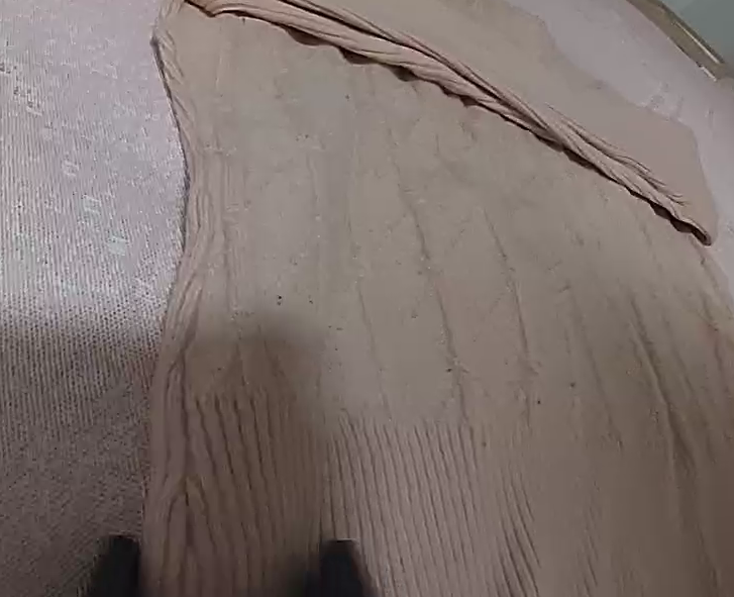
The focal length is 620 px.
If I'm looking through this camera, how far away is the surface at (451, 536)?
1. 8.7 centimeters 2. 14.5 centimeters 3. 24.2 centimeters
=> 2
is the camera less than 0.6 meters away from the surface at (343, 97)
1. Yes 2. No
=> 1
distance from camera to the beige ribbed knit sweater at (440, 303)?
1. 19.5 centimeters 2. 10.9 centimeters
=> 1
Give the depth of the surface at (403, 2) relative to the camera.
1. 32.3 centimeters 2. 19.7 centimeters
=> 1
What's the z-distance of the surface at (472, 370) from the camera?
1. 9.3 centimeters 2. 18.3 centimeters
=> 2
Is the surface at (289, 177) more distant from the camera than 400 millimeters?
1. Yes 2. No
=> 2
